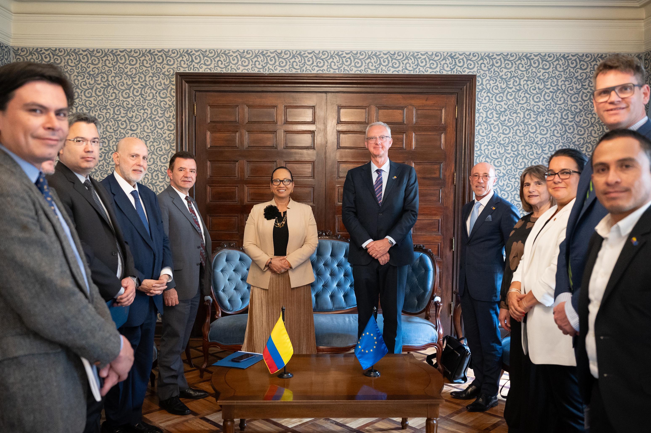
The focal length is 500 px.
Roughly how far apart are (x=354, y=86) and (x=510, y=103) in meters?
1.56

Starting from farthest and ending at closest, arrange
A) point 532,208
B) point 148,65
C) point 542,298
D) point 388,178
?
1. point 148,65
2. point 388,178
3. point 532,208
4. point 542,298

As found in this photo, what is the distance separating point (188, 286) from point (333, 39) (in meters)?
2.87

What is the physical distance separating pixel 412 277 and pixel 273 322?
1.38 m

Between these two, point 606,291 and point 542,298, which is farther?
point 542,298

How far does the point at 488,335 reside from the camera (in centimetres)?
339

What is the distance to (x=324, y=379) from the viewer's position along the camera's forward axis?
266 cm

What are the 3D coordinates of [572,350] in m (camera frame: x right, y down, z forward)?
(1.11, 0.60, 2.26)

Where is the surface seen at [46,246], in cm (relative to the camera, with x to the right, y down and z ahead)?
(-69, 7, 123)

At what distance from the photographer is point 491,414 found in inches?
131

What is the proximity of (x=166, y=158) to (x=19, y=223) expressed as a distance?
3.91 metres

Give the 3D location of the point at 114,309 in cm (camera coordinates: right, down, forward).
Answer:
(-102, 45, 242)

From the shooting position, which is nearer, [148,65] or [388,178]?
[388,178]

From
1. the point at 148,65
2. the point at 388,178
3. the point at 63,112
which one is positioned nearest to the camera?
the point at 63,112

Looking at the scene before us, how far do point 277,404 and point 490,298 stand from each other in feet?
5.59

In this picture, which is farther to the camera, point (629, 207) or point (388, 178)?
point (388, 178)

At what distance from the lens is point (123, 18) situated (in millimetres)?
4906

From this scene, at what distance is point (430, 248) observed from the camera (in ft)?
16.6

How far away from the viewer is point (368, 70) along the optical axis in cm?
497

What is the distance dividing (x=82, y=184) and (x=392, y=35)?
352cm

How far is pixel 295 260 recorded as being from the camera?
142 inches

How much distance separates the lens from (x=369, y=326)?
2683 millimetres

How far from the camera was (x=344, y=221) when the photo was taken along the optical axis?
12.2 feet
